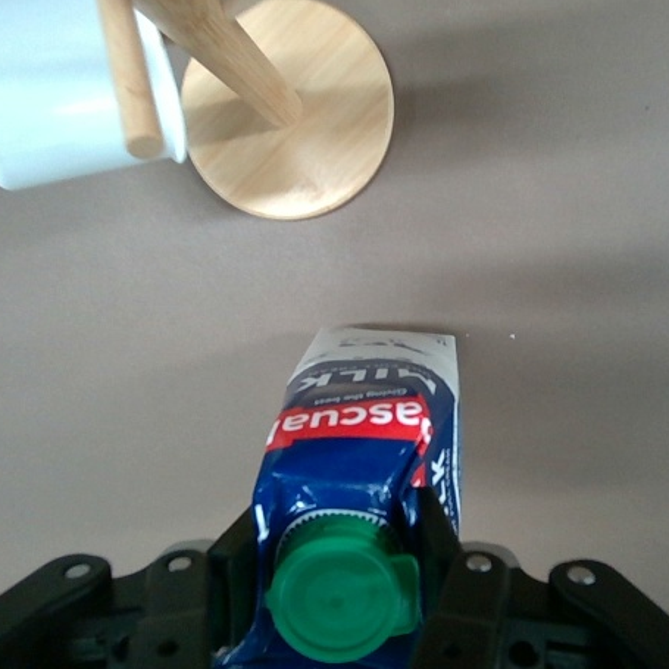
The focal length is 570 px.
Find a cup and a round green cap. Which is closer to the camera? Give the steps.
Cup: pixel (15, 44), depth ≈ 18.0 cm
Round green cap: pixel (341, 596), depth ≈ 12.8 cm
Compare the depths: 12.8 < 18.0
Answer: round green cap
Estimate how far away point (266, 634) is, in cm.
13.6
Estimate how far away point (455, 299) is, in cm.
34.7
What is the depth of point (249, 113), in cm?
32.9
